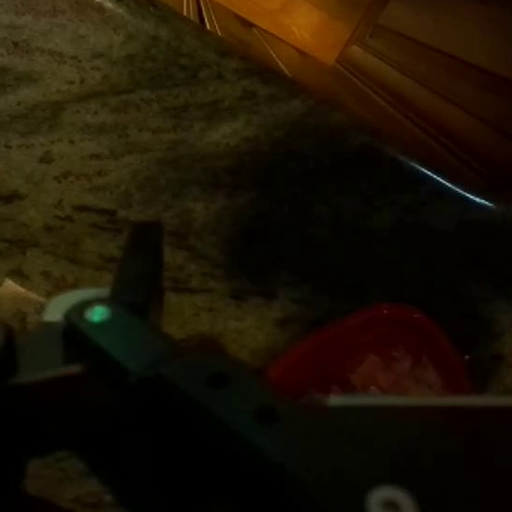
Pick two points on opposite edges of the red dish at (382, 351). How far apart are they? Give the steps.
True size ≈ 13.1 cm
Edge pixels: (284, 353), (453, 348)
Apparent size = √((453 - 284)² + (353 - 348)²) = 169 px
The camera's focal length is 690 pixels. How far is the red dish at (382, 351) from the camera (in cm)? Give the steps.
Depth = focal length × true size / apparent size = 690 × 13.1 / 169 = 53.5 cm
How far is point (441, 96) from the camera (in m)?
0.830
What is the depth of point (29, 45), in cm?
45.3
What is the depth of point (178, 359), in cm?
9.5
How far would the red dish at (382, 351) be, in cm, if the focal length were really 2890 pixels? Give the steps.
Depth = focal length × true size / apparent size = 2890 × 13.1 / 169 = 224.0 cm
